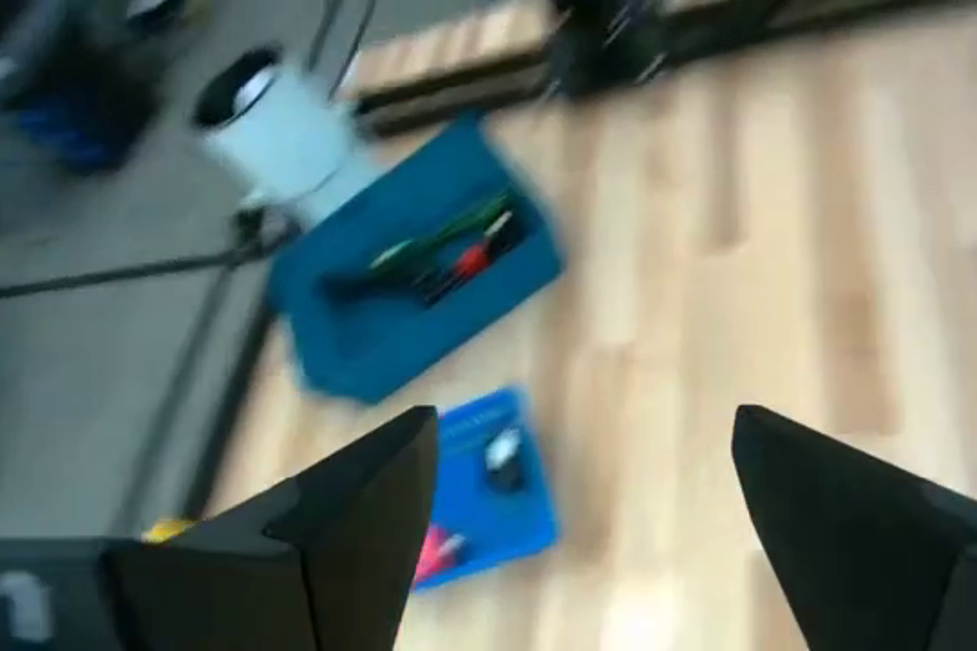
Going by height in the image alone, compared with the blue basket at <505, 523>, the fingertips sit higher.
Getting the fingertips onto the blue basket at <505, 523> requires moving 3.4 cm left, 22.8 cm down and 26.5 cm forward.
